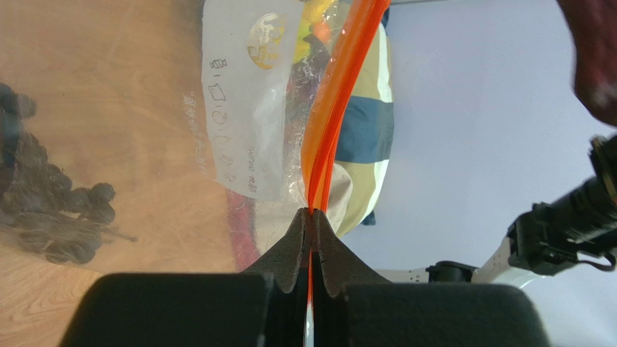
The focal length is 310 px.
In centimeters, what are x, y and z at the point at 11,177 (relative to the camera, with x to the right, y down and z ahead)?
(-24.0, 0.0, 24.6)

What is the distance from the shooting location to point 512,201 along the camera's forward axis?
2.877 feet

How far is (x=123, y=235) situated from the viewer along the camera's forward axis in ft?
1.128

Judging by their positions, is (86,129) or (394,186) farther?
(394,186)

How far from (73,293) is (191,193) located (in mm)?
175

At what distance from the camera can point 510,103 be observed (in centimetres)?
82.6

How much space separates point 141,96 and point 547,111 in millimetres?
918

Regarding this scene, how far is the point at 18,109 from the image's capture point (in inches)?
9.72

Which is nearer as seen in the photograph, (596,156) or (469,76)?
(596,156)

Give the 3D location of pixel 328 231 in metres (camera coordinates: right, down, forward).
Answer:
(0.006, 0.020, 0.113)

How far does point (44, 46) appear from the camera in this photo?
259 millimetres

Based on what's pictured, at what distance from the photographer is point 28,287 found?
10.45 inches

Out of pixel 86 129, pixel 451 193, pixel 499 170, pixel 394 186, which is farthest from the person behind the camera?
pixel 394 186

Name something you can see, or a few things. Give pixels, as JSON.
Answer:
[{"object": "zipper", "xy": [330, 123]}]

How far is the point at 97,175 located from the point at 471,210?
93.2 centimetres

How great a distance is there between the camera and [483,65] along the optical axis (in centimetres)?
83.3

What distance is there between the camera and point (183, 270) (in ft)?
1.430

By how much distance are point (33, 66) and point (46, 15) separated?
45 millimetres
